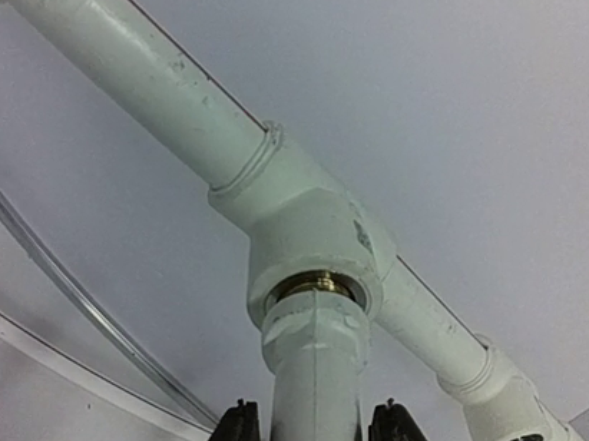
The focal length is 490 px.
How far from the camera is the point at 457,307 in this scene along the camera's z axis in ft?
1.834

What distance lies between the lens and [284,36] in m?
0.473

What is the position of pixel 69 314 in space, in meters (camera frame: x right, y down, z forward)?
(-0.275, 0.118, 0.558)

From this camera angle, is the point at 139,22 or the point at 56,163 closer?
the point at 139,22

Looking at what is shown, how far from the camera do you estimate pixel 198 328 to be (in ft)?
1.984

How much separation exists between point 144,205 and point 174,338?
180mm

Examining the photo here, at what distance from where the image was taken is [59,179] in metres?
0.557

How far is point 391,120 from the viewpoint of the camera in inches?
19.36

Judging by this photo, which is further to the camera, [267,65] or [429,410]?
[429,410]

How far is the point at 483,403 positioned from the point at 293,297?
0.153 metres

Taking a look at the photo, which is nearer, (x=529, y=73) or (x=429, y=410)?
(x=529, y=73)

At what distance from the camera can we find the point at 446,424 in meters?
0.625

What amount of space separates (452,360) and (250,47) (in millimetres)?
380

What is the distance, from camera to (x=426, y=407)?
61.5 cm

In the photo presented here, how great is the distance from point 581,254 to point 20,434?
633 mm

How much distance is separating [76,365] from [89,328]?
7.1 cm

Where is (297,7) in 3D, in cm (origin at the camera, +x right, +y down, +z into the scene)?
(0.2, -21.2, 46.2)

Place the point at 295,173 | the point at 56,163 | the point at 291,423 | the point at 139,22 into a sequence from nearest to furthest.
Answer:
the point at 291,423, the point at 139,22, the point at 295,173, the point at 56,163

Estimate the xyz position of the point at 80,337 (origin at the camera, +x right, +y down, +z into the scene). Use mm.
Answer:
(-257, 144, 549)

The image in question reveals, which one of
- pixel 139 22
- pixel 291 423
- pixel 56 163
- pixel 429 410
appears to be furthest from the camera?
pixel 429 410

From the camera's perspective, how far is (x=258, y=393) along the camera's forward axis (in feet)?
2.072

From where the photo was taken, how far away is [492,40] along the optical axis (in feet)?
1.475

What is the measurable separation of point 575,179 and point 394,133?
0.215m
